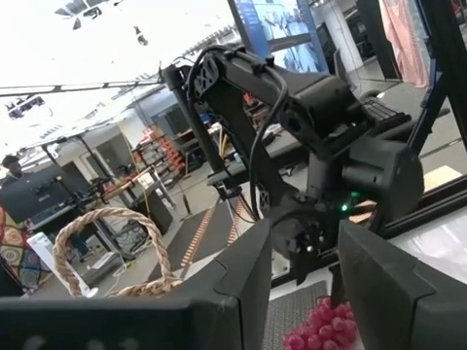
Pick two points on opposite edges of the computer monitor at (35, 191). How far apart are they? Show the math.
Actual size ~ 42.7 cm
Edges: (27, 174), (44, 210)
Size in the image = sqrt((44 - 27)**2 + (210 - 174)**2) = 40 px
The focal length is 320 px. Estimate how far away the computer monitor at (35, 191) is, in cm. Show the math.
Distance from the camera = focal length * actual size / size in the image = 320 * 42.7 / 40 = 341.6 cm
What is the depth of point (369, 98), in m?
1.268
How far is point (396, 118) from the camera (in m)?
0.888
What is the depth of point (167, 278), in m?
0.382
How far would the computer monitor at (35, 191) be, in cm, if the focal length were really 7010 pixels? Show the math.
Distance from the camera = focal length * actual size / size in the image = 7010 * 42.7 / 40 = 7483.2 cm
